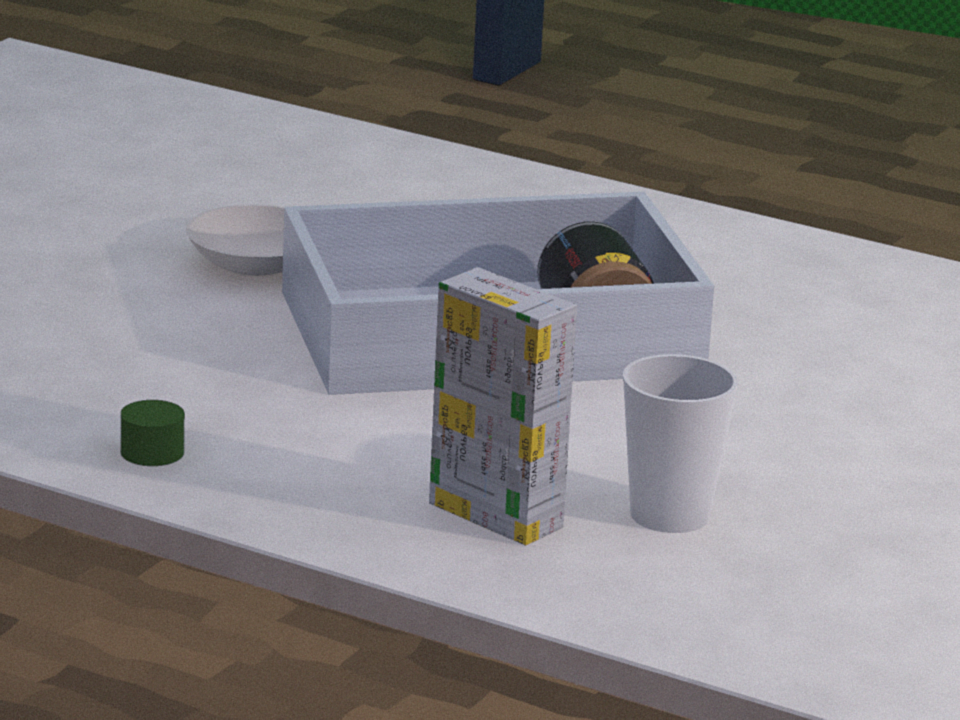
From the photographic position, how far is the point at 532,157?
5.085 m

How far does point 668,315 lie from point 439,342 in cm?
30.9

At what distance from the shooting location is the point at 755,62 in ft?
18.119

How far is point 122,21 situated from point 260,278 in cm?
279.6

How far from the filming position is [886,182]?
5.058 meters

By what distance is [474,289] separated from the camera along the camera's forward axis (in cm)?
239.2

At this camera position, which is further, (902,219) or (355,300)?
(902,219)

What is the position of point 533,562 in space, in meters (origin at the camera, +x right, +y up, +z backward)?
(0.037, -0.140, -2.397)

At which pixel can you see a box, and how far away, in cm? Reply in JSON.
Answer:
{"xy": [502, 404], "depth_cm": 239.4}

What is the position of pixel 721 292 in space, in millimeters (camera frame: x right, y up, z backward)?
(199, 56, -2854)

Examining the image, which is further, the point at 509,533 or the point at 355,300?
the point at 355,300

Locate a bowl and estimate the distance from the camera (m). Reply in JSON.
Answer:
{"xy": [241, 238], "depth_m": 2.893}

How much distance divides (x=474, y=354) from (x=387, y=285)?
1.413ft

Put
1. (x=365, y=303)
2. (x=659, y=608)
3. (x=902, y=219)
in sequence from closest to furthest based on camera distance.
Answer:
1. (x=659, y=608)
2. (x=365, y=303)
3. (x=902, y=219)

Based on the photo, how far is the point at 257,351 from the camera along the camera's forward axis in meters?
2.702

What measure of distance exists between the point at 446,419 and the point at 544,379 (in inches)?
3.76

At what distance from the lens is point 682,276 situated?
8.930 feet

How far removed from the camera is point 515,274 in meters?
2.842

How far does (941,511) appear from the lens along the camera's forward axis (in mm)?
2500
